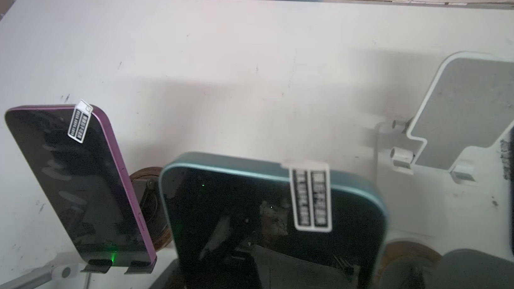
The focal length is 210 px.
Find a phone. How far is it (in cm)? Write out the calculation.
Position in the image: (81, 174)
Edge pixels: (49, 105), (136, 268)
Apparent span = √((136 - 49)² + (268 - 105)²) = 185 px
Physical span ≈ 14.7 cm
Depth = focal length · physical span / apparent span = 210 · 14.7 / 185 = 16.7 cm
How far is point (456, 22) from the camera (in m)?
0.305
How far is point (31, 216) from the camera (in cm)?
26.2
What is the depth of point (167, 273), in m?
0.083
